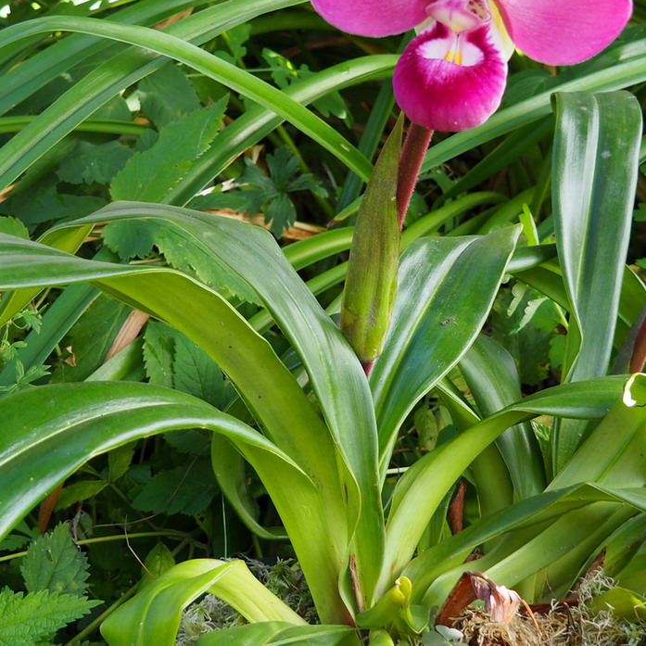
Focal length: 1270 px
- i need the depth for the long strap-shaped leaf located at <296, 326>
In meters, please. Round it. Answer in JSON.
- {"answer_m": 0.35}
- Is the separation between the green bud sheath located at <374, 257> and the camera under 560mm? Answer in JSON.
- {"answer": true}
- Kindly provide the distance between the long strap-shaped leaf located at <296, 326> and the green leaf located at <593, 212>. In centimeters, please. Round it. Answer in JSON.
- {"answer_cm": 12}
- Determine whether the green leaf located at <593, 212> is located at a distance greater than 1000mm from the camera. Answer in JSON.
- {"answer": false}
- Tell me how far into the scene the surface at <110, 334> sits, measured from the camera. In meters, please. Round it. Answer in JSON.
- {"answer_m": 0.43}
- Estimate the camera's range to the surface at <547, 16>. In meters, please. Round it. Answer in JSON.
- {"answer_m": 0.35}
